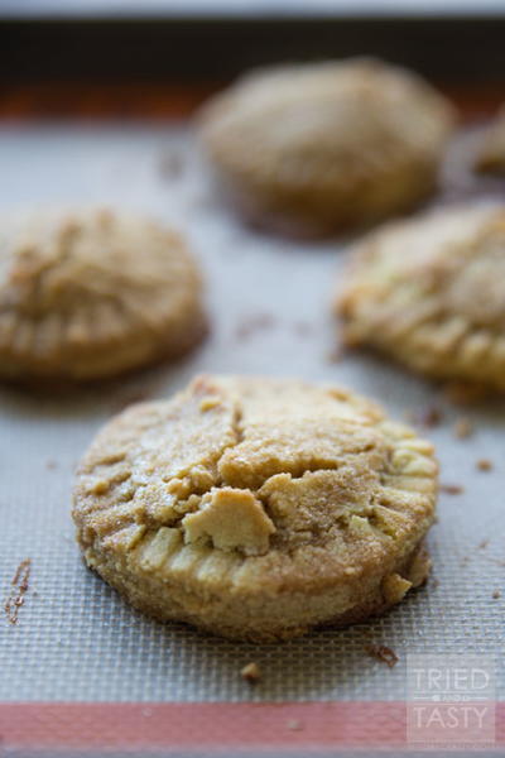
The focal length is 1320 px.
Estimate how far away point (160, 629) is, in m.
0.282
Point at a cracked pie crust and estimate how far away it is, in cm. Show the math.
Location: (258, 508)
Opposite edges: (76, 503), (432, 511)
Apparent span = √((432 - 76)² + (511 - 503)²) = 356 px
Real span ≈ 7.6 cm
Distance from the camera = focal length × real span / apparent span = 1320 × 7.6 / 356 = 28.2 cm
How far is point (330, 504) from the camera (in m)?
0.280
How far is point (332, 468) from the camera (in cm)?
28.6
